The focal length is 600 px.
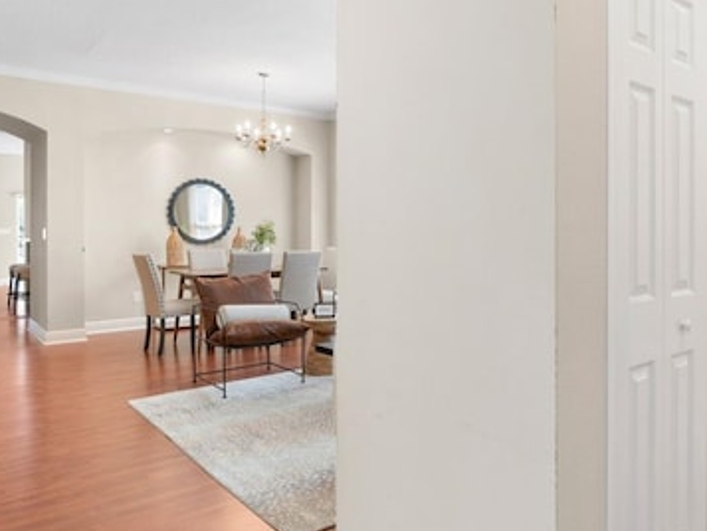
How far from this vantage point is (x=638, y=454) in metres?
1.57

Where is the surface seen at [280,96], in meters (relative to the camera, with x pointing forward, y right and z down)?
(7.56, -0.84, -2.06)

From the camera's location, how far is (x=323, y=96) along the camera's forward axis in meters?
7.49

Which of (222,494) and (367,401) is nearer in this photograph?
(367,401)

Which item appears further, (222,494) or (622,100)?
(222,494)

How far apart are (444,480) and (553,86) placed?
993mm

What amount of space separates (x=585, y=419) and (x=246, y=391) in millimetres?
3663

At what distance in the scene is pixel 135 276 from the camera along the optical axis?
311 inches

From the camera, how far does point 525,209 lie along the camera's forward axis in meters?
1.28

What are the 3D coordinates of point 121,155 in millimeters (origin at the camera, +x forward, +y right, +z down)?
(7824, -2725, -1331)

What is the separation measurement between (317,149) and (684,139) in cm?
717

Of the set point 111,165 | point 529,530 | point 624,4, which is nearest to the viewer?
point 529,530

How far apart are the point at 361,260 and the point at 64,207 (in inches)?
237

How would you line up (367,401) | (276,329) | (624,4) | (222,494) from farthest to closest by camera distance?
(276,329) > (222,494) > (367,401) > (624,4)

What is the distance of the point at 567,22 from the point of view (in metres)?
1.22

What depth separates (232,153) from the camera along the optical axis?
8646 millimetres

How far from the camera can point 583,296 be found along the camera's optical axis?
1.28 metres

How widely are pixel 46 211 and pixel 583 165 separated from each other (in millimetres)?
6792

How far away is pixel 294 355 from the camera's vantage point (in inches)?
236

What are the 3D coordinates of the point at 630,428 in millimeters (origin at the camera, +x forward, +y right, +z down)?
(1549, 758, 447)

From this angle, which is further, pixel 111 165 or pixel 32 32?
pixel 111 165

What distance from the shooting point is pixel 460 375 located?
1.47 metres

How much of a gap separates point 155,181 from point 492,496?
24.4ft
